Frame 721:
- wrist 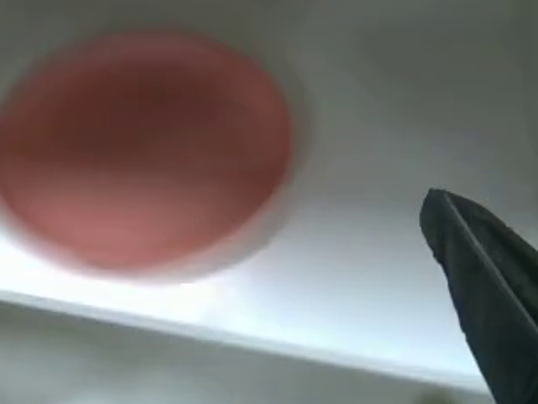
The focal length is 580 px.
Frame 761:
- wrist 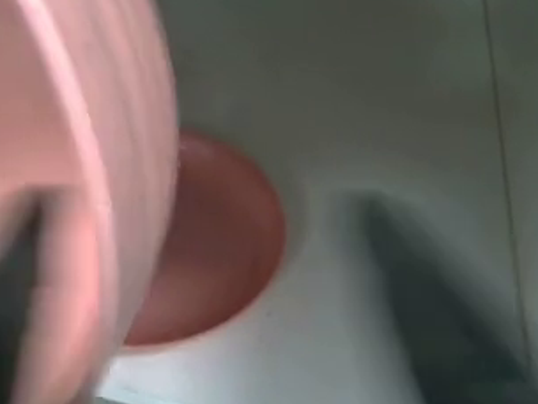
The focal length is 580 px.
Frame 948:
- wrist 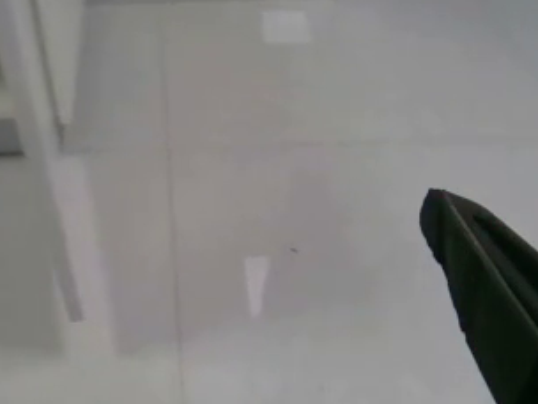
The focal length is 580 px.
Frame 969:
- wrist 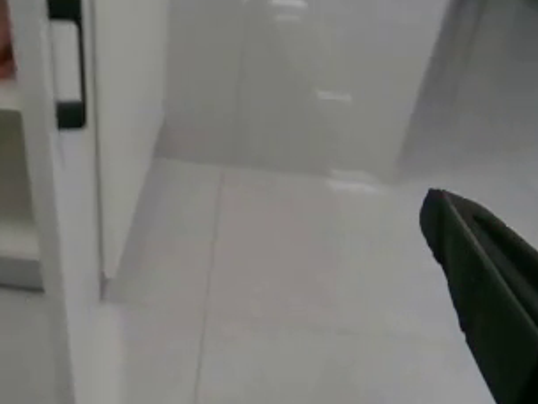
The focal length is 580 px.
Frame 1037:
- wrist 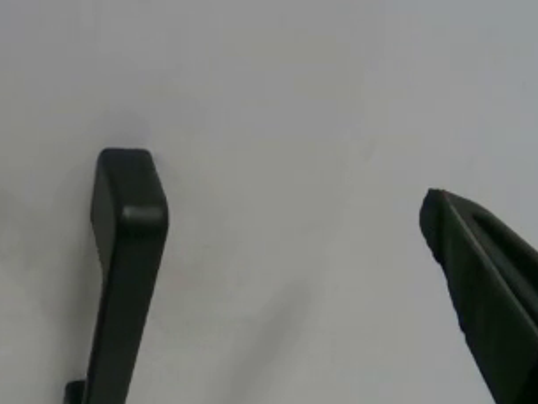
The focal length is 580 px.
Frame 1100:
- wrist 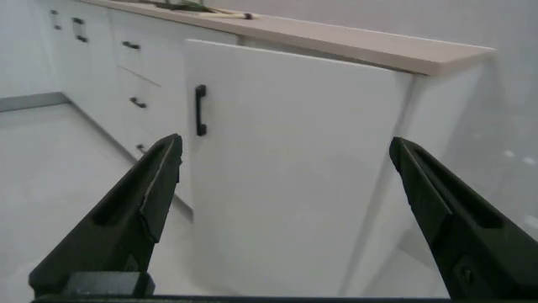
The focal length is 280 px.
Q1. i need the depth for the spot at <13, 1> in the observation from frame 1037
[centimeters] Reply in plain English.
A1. The spot at <13, 1> in the observation from frame 1037 appears at a camera distance of 12.4 cm.

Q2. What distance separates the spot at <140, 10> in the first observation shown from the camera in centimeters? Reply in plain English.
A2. From where the picture was taken, the spot at <140, 10> in the first observation shown is about 44.2 cm away.

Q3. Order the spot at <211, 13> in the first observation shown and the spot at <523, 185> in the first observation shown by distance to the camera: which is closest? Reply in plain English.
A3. Depth-wise, of the spot at <211, 13> in the first observation shown and the spot at <523, 185> in the first observation shown, the nearer is the spot at <523, 185> in the first observation shown.

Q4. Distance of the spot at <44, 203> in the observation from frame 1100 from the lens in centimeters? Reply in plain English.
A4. The estimated depth of the spot at <44, 203> in the observation from frame 1100 from the camera is 121.4 cm.

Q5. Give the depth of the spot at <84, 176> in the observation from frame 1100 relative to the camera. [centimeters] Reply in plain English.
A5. Along the camera's viewing axis, the spot at <84, 176> in the observation from frame 1100 is 141.8 cm out.

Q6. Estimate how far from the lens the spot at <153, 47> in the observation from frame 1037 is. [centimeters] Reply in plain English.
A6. The range from the camera to the spot at <153, 47> in the observation from frame 1037 is 14.6 cm.

